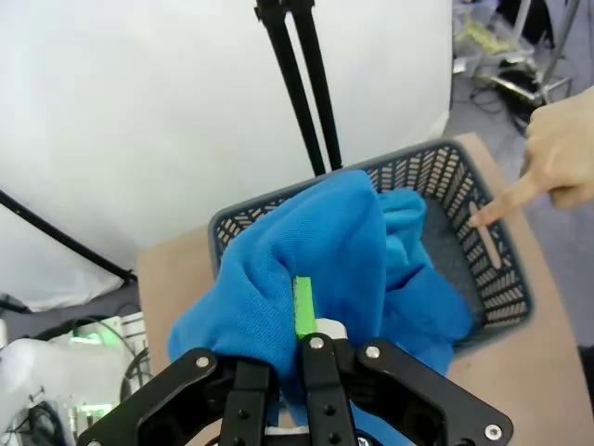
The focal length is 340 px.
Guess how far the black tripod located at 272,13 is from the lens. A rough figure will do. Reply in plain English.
The depth of the black tripod located at 272,13 is 33 centimetres.
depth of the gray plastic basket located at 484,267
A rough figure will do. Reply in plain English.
The picture puts the gray plastic basket located at 484,267 at a depth of 36 centimetres.
